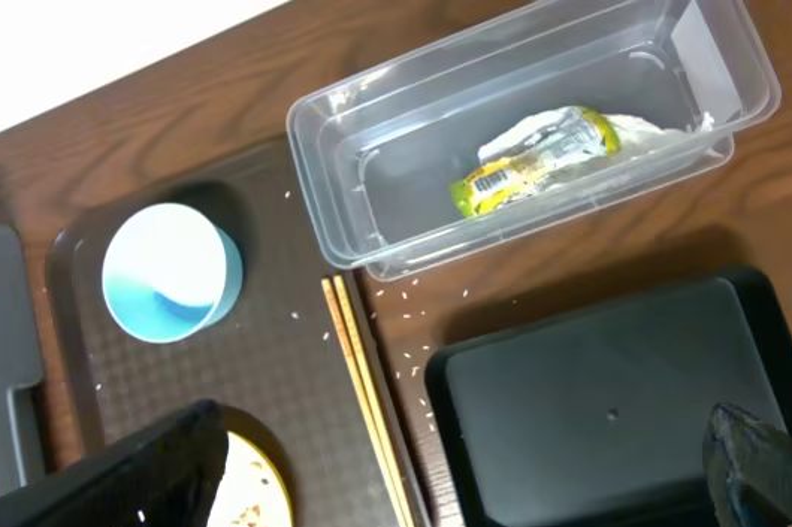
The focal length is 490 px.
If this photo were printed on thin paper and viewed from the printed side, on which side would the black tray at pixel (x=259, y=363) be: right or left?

left

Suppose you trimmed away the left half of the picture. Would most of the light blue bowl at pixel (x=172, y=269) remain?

no

